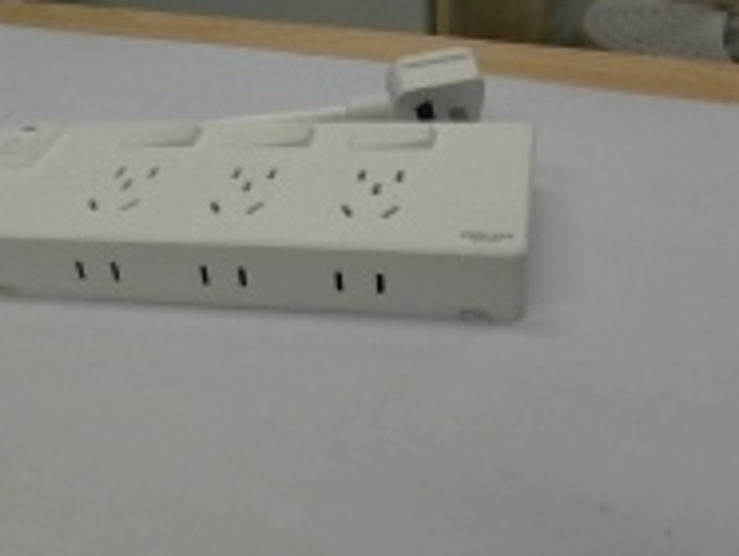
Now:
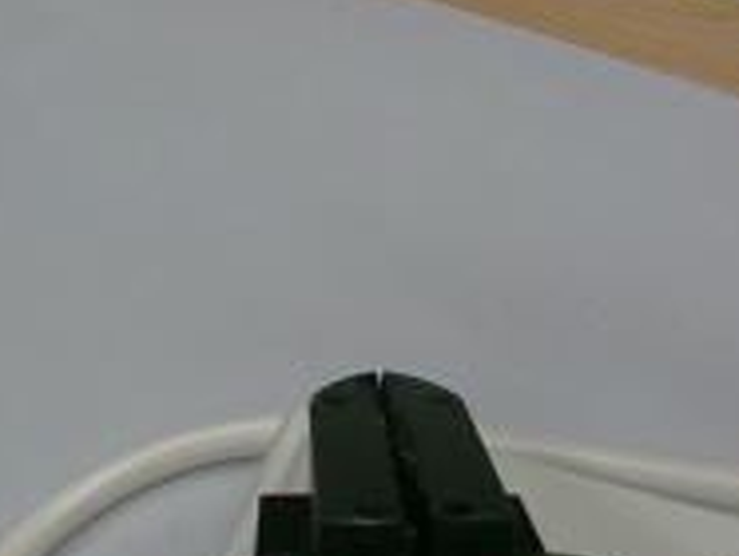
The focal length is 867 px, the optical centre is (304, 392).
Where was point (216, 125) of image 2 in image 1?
[5, 90]
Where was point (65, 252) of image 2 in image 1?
out of view
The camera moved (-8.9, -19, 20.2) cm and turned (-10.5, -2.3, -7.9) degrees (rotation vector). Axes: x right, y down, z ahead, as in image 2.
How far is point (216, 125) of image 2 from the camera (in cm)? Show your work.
In image 1: (5, 90)
Lens distortion: small
With the camera's turn undone = (5, 90) rotated by (10.5, 2.3, 7.9) degrees = (77, -137)
Disparity in y = -137 - 125 = -262 px
Pixels from centre = -137 - 392 = -529 px
Depth = (focal length × move down - pixels from centre × move ahead) / disparity = (867 × (-19) - (-529) × 20.2) / (-262) = (-16473 - (-10685.8)) / (-262) = -5787.2 / (-262) = 22.1 cm
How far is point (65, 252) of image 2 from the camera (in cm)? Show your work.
In image 1: out of view, so can't triangulate
Depth by eye ≈ 18.8 cm
